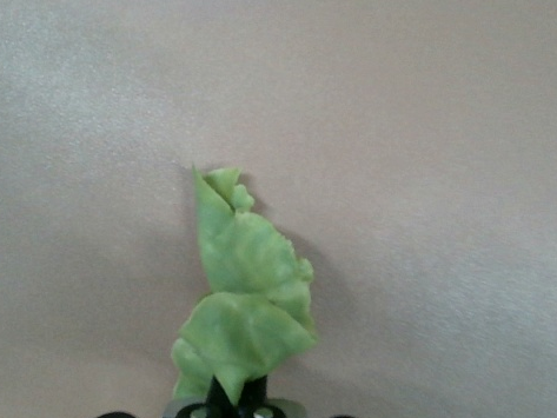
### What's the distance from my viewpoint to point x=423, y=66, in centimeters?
17.2 centimetres

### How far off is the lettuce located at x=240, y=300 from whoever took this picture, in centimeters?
14.1 centimetres

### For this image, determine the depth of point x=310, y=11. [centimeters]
17.0 centimetres

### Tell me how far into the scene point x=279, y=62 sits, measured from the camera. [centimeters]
17.0 centimetres

